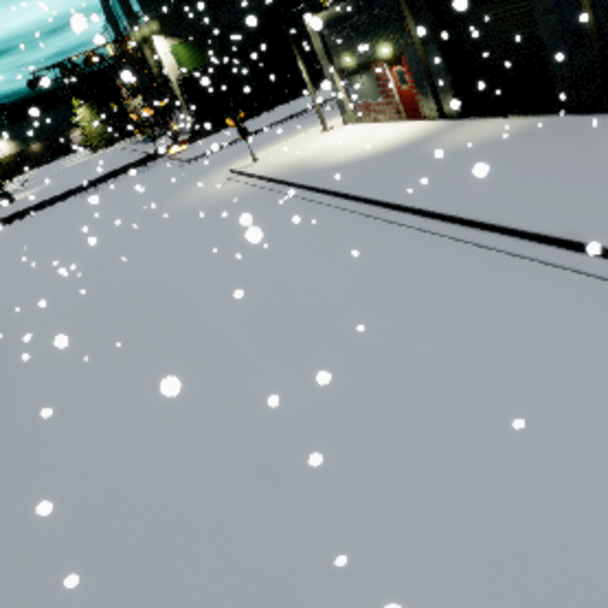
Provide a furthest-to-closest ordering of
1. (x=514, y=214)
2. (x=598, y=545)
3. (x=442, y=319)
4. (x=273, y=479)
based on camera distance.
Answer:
1. (x=514, y=214)
2. (x=442, y=319)
3. (x=273, y=479)
4. (x=598, y=545)

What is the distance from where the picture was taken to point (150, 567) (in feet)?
25.7

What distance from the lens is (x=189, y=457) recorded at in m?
9.65

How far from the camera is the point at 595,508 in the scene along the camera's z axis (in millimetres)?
6026

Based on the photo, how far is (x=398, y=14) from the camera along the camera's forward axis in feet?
73.0

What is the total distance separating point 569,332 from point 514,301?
54.7 inches

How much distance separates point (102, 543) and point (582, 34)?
14178 millimetres

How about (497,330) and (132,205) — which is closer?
(497,330)

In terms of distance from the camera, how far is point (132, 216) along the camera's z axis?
1278 inches

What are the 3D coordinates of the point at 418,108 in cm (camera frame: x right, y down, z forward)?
(420, -723, 2492)

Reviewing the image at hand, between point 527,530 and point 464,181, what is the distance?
10596 millimetres

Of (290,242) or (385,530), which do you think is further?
(290,242)

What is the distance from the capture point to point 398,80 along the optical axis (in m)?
25.3

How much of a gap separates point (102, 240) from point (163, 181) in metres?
12.3

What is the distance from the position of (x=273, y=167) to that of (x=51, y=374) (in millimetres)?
14786

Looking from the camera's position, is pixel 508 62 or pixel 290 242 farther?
pixel 508 62

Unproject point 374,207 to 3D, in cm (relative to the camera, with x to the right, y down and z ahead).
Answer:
(176, -246, 1714)

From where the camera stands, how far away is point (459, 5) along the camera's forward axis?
7.42m

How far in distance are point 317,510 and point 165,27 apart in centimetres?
5980

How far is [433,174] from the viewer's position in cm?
1706

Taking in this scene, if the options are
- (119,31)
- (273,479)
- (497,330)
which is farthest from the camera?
(119,31)

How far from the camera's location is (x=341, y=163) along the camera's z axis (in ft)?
75.6

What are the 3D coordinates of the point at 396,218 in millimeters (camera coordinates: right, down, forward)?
(2094, -1993, 15586)
